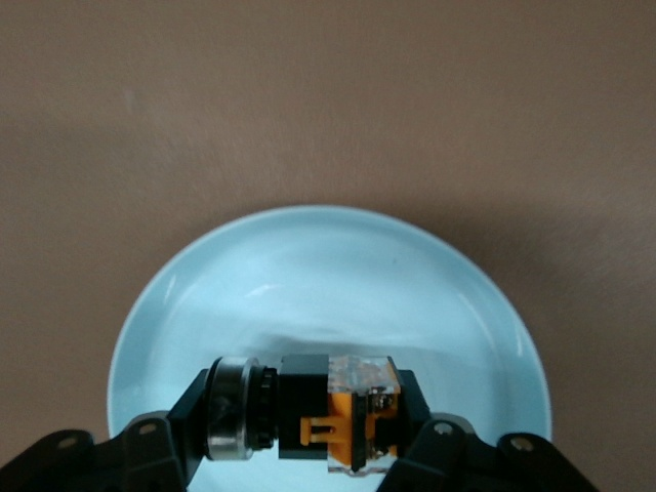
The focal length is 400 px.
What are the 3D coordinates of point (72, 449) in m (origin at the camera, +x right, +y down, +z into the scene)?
(-0.066, 0.051, 0.100)

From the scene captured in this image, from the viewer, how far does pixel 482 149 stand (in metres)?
0.16

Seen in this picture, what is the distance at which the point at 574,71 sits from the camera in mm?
157

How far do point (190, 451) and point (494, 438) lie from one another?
124mm

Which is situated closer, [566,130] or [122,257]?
[566,130]

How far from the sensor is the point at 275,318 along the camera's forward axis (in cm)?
17.3

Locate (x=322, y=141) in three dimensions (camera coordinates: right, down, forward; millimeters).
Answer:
(-4, -46, 168)

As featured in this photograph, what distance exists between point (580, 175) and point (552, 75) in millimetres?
42

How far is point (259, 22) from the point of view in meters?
0.16

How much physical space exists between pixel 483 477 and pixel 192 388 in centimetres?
9.6

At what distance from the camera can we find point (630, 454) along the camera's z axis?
0.571ft

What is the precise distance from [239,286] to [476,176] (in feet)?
0.36

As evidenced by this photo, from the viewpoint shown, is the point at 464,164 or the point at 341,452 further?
the point at 464,164

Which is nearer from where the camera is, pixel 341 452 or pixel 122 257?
pixel 341 452

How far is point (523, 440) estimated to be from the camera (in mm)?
104

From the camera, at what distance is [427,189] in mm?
167

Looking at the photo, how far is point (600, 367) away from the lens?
0.17 metres

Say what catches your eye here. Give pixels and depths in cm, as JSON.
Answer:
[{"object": "light blue plate", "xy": [328, 277], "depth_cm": 16.9}, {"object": "orange switch", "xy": [344, 414], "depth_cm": 12.7}]
